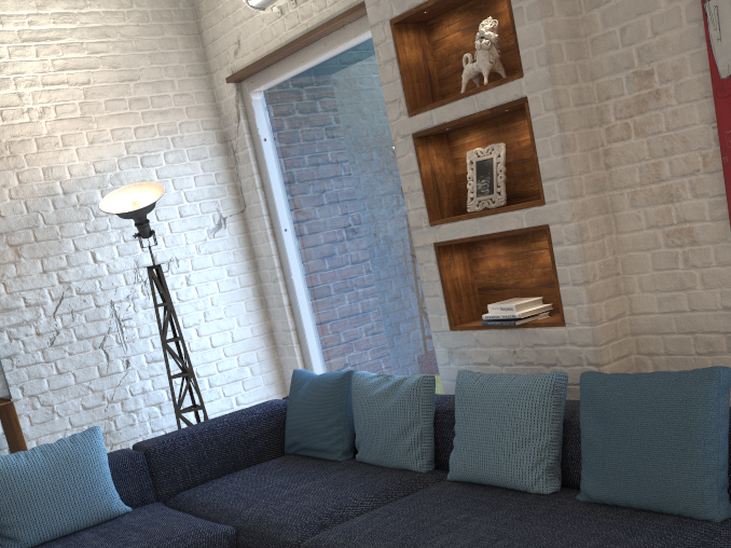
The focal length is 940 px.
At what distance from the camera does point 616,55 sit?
10.6 feet

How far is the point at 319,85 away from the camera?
4.91m

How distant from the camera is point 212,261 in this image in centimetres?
552

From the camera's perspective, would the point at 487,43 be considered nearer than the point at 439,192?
Yes

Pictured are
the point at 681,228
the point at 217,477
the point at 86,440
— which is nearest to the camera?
the point at 681,228

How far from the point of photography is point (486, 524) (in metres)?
2.78

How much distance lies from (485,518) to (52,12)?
3.67m

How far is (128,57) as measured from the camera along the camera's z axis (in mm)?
5371

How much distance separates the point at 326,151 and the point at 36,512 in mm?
2280

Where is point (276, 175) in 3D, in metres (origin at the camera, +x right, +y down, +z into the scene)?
(-0.49, -0.53, 5.43)

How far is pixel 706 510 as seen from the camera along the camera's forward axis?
2.42 meters

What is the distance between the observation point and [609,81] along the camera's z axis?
3259 millimetres

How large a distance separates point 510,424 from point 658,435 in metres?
0.62

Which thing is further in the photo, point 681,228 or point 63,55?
point 63,55

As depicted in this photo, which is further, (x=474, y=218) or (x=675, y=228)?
(x=474, y=218)

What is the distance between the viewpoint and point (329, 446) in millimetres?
4096

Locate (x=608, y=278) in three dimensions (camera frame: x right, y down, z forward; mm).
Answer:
(865, 15, 3327)

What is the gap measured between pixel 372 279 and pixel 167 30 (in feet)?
6.07

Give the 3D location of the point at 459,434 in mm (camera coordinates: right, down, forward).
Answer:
(335, 568, 3304)

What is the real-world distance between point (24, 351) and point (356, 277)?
172cm

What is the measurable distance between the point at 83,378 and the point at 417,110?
2.40 meters

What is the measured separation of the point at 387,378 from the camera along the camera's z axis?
3897 mm

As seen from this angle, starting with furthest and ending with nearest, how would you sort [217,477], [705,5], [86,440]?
1. [217,477]
2. [86,440]
3. [705,5]
